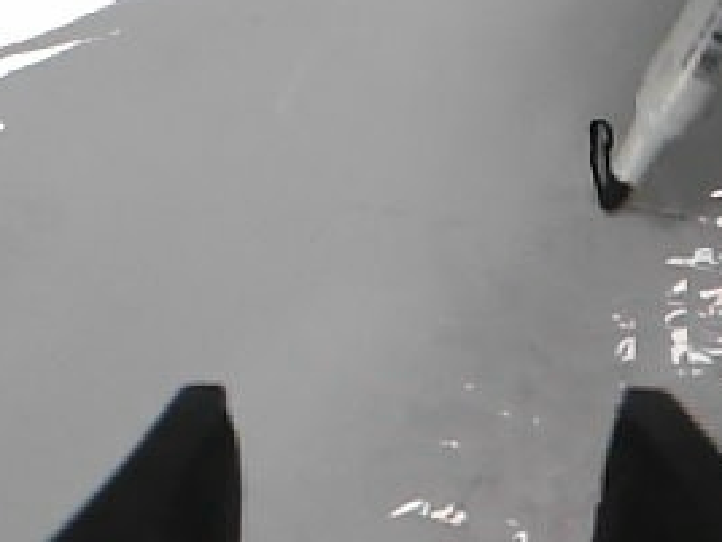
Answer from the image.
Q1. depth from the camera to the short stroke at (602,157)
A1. 264 millimeters

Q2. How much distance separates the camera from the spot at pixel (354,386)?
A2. 229 millimeters

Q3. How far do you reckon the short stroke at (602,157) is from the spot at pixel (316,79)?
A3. 62 millimeters

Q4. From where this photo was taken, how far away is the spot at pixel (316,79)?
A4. 244 millimeters

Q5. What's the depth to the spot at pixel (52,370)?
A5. 211 millimeters

